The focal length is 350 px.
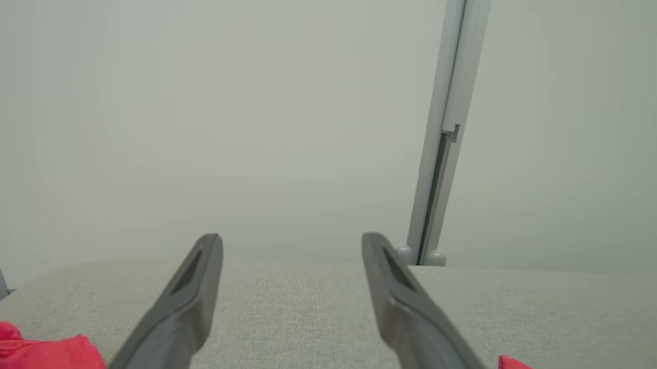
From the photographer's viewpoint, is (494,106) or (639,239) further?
(639,239)

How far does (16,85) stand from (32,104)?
42mm

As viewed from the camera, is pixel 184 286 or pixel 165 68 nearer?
pixel 184 286

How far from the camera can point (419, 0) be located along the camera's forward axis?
63.1cm

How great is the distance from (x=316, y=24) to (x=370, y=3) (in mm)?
96

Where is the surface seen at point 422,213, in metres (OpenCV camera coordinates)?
(0.196, 0.063, 0.756)

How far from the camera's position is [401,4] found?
2.074 ft

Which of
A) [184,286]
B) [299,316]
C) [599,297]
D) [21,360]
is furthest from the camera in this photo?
[599,297]

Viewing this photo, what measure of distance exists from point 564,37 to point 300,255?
0.628 m

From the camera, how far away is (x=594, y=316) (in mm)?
359

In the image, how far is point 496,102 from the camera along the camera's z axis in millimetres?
674

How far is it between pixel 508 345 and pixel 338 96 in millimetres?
497

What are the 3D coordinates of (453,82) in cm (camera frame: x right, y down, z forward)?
(22.3, -18.2, 66.9)

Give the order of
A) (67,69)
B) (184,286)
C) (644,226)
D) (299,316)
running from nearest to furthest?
(184,286) → (299,316) → (67,69) → (644,226)

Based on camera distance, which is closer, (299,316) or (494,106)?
(299,316)

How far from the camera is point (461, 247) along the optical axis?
765 millimetres

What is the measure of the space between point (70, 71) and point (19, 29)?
111mm

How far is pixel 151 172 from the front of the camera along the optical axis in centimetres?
70.3

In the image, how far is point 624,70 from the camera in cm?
66.0

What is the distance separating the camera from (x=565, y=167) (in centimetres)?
71.2

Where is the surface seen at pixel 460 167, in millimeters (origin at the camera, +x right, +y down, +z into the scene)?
(256, -31, 711)

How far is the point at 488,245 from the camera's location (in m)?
0.764

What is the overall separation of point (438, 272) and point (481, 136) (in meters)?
0.356
